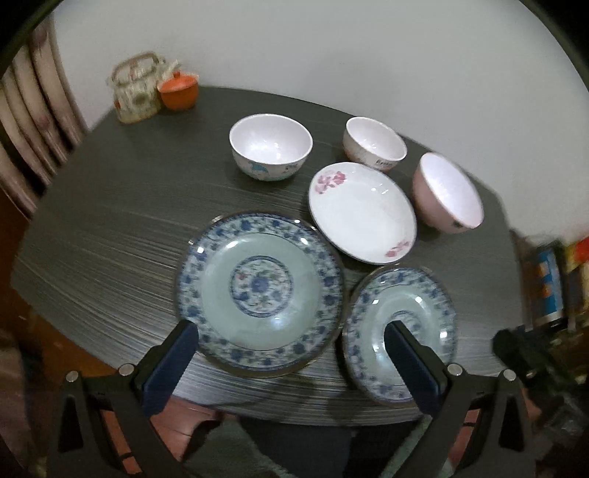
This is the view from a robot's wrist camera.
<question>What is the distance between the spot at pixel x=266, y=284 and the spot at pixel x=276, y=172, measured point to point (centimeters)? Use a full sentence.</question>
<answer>Taking depth into account, the spot at pixel x=266, y=284 and the spot at pixel x=276, y=172 are 14.9 cm apart.</answer>
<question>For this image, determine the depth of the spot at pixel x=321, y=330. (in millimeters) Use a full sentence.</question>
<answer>The z-distance from the camera to the spot at pixel x=321, y=330 is 255 mm.</answer>
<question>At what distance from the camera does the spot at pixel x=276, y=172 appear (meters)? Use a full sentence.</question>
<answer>Measured from the camera, the spot at pixel x=276, y=172 is 0.294 m away.</answer>
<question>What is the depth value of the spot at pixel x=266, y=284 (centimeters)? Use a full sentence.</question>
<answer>Looking through the camera, the spot at pixel x=266, y=284 is about 27.0 cm away.</answer>
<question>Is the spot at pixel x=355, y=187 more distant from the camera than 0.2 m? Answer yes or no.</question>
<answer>Yes</answer>
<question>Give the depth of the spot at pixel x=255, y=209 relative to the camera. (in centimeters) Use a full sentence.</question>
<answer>The spot at pixel x=255, y=209 has a depth from the camera of 32.0 cm.</answer>
